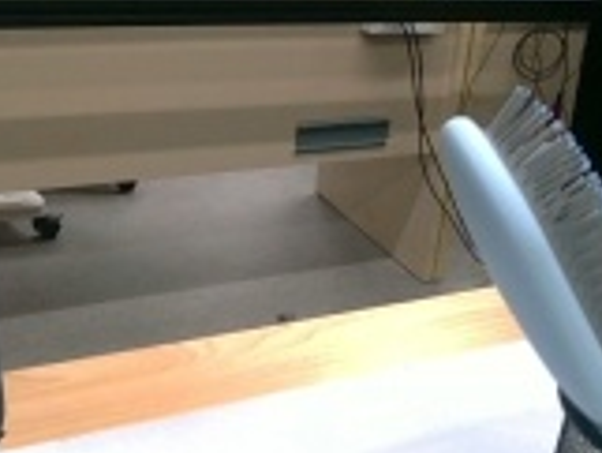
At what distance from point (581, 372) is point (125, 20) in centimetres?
90.7

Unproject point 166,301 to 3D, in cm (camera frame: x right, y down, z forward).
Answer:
(-28.5, 15.9, 172.6)

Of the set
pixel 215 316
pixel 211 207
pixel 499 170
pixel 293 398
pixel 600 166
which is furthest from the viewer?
pixel 211 207

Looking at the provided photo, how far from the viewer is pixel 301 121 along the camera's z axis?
1.60 m

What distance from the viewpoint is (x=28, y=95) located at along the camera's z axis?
135.9cm

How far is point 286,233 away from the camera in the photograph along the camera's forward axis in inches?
81.60

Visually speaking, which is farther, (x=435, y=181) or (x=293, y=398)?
(x=435, y=181)

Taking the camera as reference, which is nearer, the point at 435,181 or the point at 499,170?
the point at 499,170

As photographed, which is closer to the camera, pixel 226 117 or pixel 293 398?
pixel 293 398

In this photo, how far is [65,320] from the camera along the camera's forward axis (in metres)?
1.64

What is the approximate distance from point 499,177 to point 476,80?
1538mm

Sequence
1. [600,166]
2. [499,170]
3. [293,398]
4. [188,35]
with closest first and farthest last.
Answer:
[499,170] → [293,398] → [188,35] → [600,166]

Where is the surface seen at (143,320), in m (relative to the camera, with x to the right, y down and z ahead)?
(-0.320, 0.191, 1.659)

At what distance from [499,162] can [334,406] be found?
0.24m

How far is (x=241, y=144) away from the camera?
157.0 cm

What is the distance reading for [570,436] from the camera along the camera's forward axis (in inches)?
11.91

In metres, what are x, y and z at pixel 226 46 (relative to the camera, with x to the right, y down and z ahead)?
(-0.134, -0.323, 1.458)

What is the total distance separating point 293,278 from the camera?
186.0cm

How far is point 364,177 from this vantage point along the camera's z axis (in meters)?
2.06

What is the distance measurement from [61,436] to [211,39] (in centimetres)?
110.5

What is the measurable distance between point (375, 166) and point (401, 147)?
0.901 ft

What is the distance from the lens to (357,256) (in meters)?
1.99

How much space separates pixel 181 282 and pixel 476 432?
4.662ft
